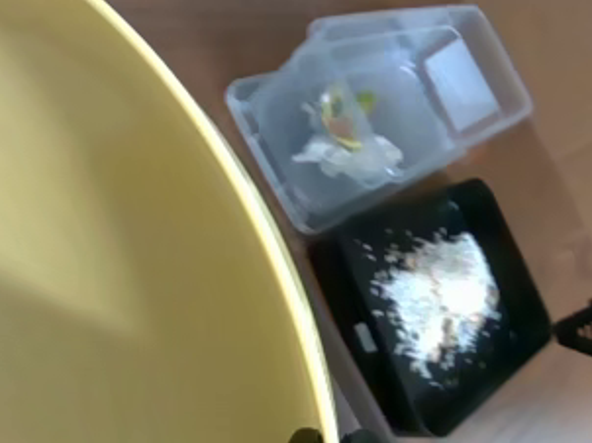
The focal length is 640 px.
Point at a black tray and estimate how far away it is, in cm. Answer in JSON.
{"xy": [514, 336], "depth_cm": 67.7}
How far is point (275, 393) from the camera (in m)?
0.093
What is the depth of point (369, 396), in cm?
47.8
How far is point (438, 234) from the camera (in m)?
0.650
